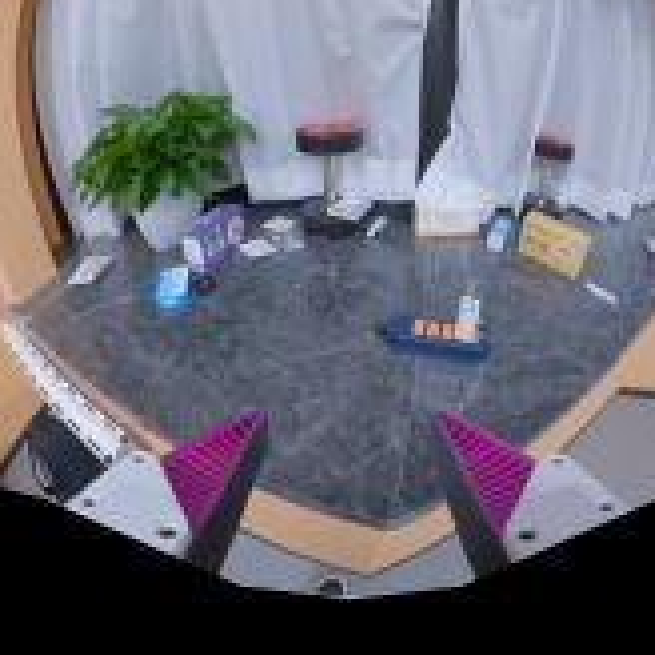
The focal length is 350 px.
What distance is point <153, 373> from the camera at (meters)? About 0.551 meters
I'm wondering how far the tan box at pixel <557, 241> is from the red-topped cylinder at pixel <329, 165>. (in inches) About 23.2 inches
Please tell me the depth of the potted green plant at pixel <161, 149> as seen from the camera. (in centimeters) About 61.0 centimeters
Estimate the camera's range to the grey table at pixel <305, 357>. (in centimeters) About 57.2 centimeters
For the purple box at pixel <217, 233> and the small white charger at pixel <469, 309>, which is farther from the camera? The purple box
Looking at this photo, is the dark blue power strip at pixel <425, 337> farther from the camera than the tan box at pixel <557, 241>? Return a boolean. False
